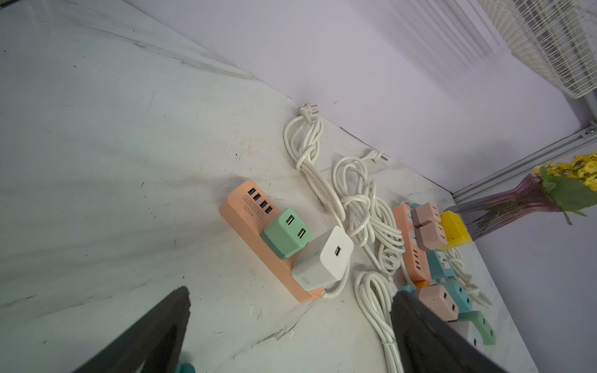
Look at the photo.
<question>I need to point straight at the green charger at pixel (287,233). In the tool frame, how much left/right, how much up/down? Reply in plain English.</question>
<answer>The alignment correction needed for the green charger at pixel (287,233) in the end effector's frame is 1 centimeter left and 6 centimeters down.</answer>
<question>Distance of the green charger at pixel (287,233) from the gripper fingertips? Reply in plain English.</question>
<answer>The separation between the fingertips and the green charger at pixel (287,233) measures 12 centimeters.</answer>
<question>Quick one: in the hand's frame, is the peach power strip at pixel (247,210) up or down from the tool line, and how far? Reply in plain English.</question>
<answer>The up/down move of the end effector in its own frame that lines it up with the peach power strip at pixel (247,210) is 6 centimeters down.</answer>
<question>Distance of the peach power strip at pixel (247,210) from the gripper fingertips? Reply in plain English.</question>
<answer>The separation between the fingertips and the peach power strip at pixel (247,210) measures 17 centimeters.</answer>
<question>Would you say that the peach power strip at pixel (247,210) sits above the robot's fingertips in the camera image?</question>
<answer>Yes.</answer>
